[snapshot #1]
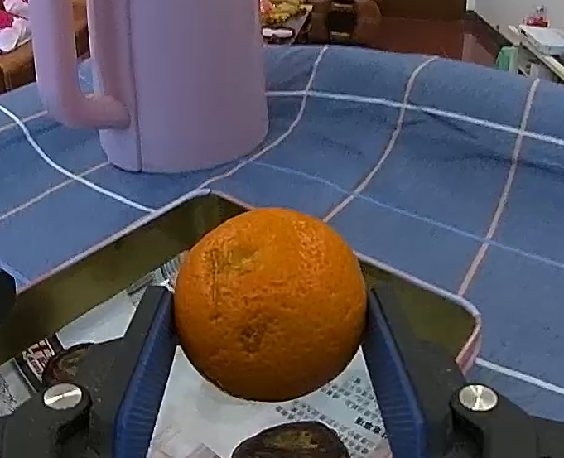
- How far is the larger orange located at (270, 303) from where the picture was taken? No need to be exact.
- 10 cm.
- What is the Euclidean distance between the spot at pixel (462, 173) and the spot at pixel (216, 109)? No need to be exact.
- 17 cm.
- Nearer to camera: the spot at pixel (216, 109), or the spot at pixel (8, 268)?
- The spot at pixel (8, 268).
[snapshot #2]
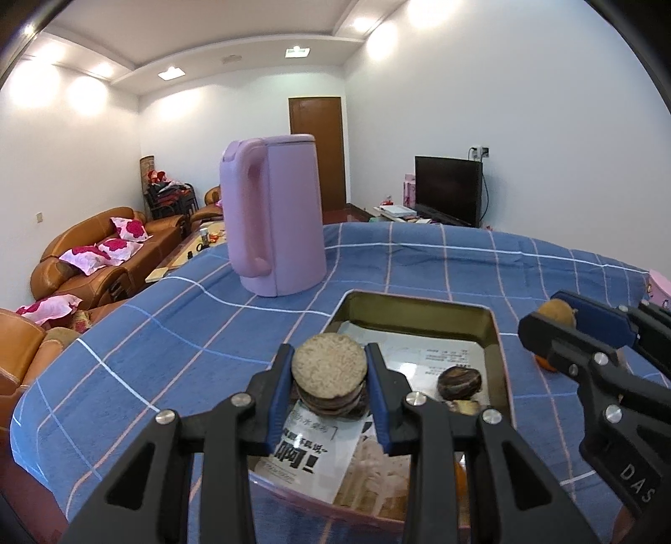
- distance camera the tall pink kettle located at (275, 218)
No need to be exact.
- 30 cm.
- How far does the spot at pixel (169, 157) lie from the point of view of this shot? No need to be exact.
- 323 cm.
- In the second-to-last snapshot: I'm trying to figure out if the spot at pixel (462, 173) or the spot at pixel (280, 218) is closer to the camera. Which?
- The spot at pixel (280, 218).
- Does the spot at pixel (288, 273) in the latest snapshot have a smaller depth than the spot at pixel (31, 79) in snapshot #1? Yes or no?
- Yes.
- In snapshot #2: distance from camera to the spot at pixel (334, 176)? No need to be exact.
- 411 cm.
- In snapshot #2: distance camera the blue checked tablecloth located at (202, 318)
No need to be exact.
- 30 cm.
